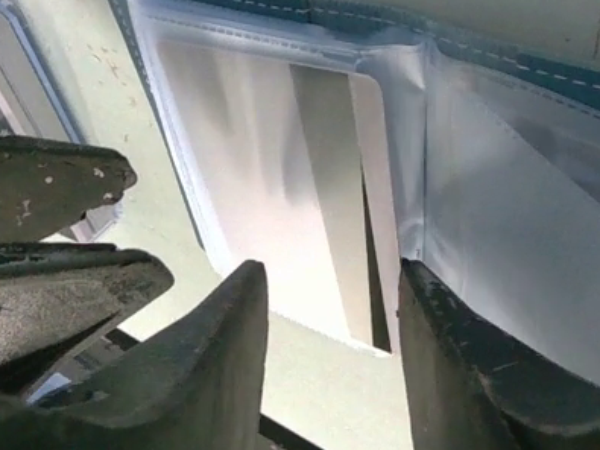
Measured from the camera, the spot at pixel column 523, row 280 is 0.13 m away.
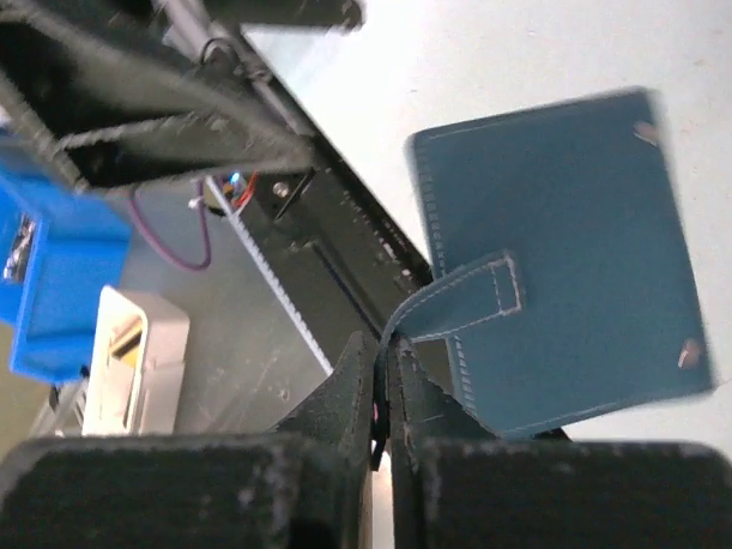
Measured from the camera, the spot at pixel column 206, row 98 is 0.16 m away.
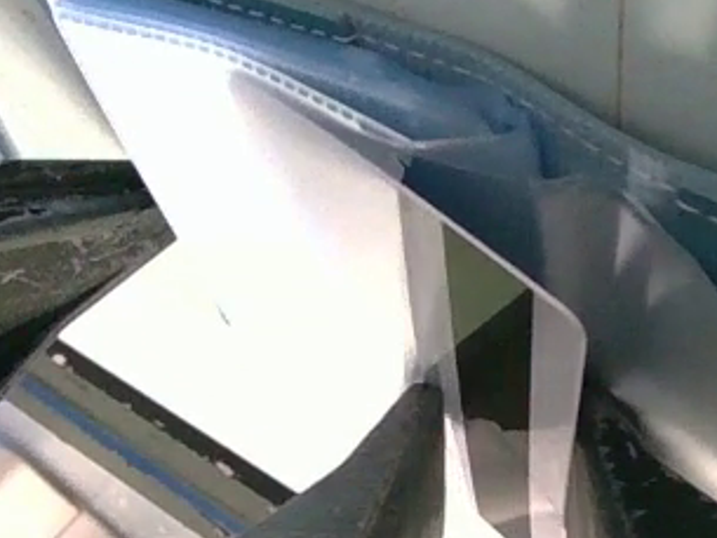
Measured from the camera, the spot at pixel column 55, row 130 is 0.21 m away.
